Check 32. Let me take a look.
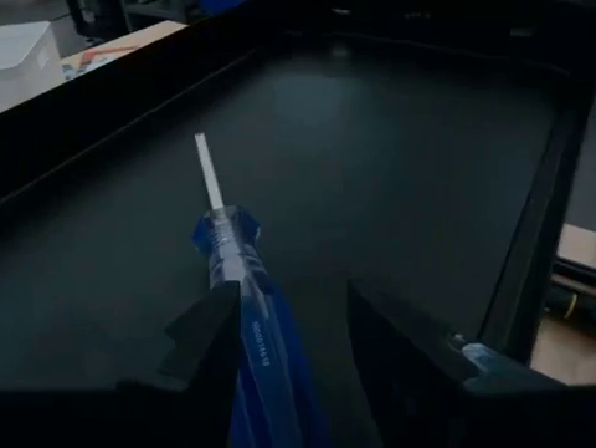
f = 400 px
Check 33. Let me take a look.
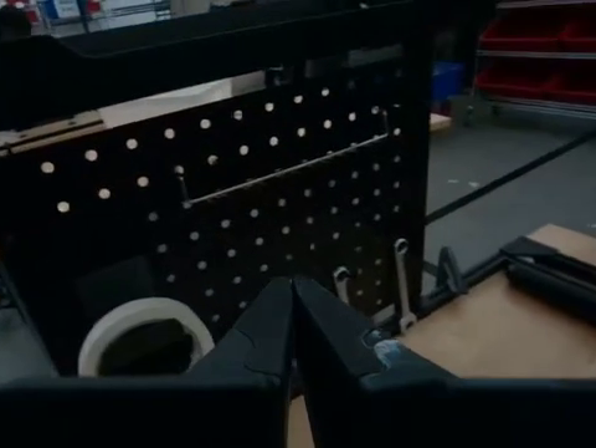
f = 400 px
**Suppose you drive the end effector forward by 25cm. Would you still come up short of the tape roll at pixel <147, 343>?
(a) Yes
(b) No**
(b) No

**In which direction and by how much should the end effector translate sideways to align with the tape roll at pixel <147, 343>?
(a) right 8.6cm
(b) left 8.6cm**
(b) left 8.6cm

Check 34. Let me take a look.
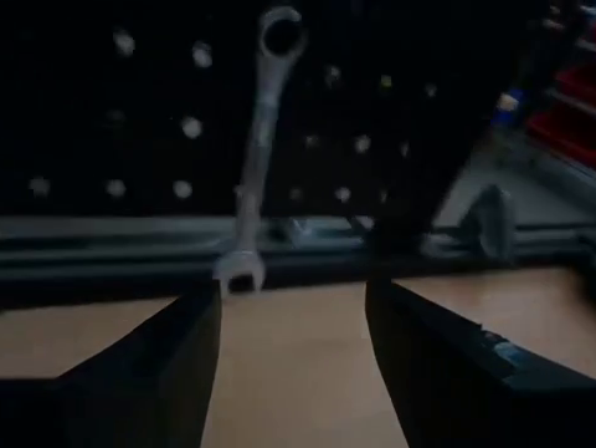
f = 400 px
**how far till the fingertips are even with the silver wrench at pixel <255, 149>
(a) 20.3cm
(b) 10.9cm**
(b) 10.9cm

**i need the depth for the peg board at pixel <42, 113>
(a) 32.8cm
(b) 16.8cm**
(b) 16.8cm

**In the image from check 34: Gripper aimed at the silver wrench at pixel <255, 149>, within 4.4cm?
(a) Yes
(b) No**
(a) Yes

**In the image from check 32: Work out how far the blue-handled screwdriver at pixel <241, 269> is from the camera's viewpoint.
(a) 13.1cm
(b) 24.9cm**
(a) 13.1cm

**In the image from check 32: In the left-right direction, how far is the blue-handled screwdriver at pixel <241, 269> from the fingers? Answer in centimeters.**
Left 1.4cm.

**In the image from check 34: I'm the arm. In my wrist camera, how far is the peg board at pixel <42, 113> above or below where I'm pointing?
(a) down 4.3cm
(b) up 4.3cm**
(b) up 4.3cm

